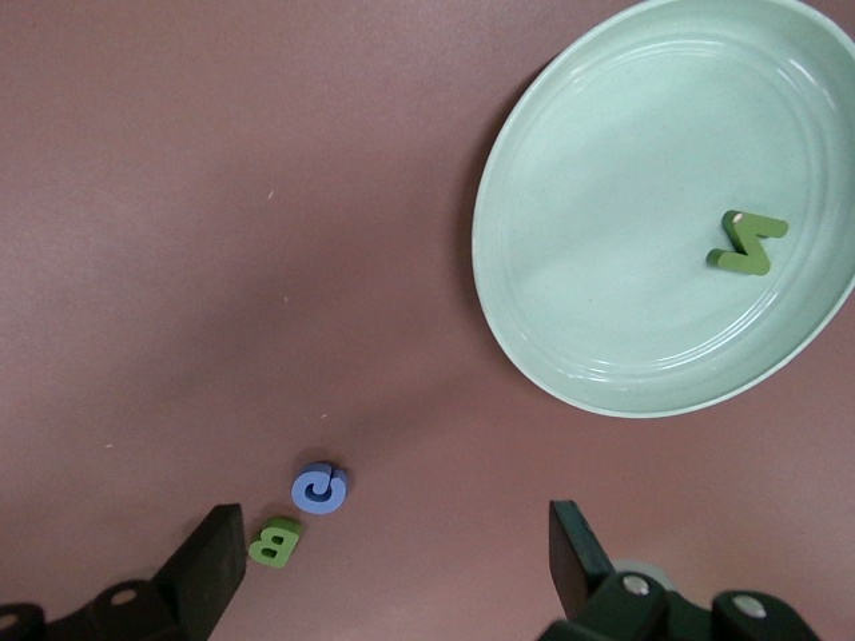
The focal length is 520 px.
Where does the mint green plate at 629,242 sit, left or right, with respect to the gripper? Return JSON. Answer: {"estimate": "right"}
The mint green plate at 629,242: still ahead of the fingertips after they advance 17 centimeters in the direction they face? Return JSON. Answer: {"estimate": false}
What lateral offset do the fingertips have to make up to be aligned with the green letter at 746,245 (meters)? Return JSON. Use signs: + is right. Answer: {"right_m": 0.172}
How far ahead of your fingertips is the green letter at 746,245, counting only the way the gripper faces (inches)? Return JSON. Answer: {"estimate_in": 4.2}
